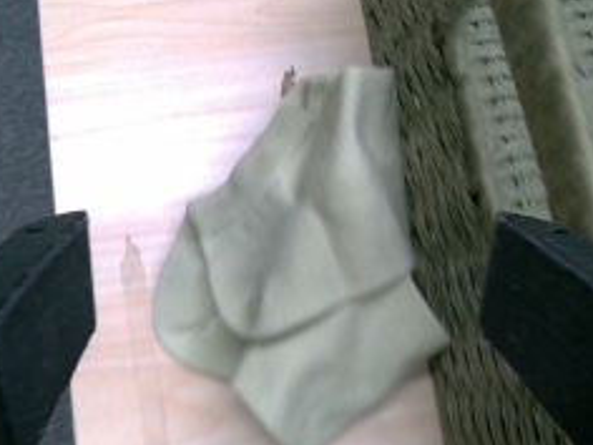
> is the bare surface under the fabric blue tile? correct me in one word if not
Wood
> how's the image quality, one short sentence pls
The image is soft and a bit blurry, with a washed-out bright patch at the upper left.
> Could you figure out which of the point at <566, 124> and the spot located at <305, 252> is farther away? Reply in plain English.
the spot located at <305, 252>
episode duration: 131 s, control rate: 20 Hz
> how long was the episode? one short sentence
The episode lasted 131 s.
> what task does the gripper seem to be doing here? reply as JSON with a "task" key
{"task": "picking up or folding a cloth"}
